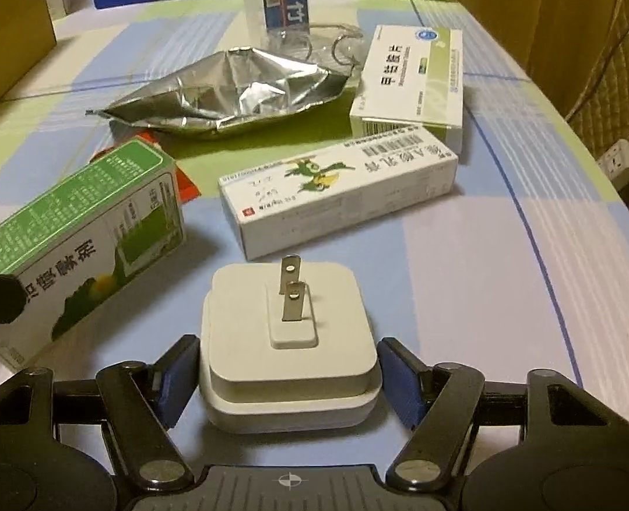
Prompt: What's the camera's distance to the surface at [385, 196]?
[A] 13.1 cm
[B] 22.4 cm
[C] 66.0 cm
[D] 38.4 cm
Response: B

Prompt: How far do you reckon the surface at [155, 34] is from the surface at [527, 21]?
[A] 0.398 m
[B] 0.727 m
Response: B

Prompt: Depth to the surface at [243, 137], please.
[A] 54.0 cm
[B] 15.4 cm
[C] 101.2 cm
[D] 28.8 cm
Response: D

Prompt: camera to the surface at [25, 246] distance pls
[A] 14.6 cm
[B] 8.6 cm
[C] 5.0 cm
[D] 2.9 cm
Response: A

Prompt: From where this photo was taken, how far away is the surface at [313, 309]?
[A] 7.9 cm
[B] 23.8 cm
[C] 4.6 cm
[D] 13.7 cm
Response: D

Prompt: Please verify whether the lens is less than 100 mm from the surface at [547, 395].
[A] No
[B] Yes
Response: B

